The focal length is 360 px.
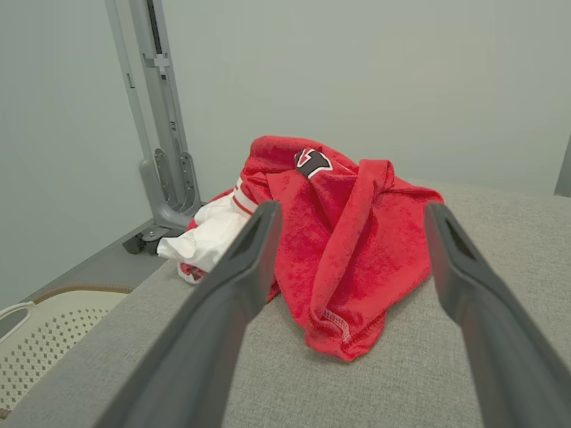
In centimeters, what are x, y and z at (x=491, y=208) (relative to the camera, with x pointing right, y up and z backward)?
(25.2, 0.6, -40.0)

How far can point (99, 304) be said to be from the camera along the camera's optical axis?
0.732 metres

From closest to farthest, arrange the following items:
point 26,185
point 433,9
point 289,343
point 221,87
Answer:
point 289,343 < point 433,9 < point 26,185 < point 221,87

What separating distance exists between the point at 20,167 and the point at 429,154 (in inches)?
32.62

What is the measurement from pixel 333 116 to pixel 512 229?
1.827 feet

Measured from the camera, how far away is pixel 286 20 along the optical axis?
0.773 metres

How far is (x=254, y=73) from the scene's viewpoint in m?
0.869

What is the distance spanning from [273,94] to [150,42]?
334mm

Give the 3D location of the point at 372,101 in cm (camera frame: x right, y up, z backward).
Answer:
(19.9, 25.8, -77.4)

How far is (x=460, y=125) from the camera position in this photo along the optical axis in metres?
0.714

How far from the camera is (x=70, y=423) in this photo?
262mm

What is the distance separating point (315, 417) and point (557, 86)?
2.417ft

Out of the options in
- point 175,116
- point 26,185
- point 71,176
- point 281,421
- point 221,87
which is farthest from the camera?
point 175,116

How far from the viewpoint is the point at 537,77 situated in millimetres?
607

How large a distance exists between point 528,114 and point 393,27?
332 mm

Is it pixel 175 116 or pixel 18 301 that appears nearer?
pixel 18 301

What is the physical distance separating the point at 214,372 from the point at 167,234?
1.069 metres

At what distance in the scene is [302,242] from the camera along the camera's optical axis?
0.290 meters

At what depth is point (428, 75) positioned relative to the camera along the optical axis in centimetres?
69.7

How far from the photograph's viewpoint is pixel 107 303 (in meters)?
0.726

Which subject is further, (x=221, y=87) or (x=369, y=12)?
(x=221, y=87)

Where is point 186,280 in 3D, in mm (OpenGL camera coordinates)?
(-91, -62, -353)

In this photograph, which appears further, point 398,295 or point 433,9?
point 433,9
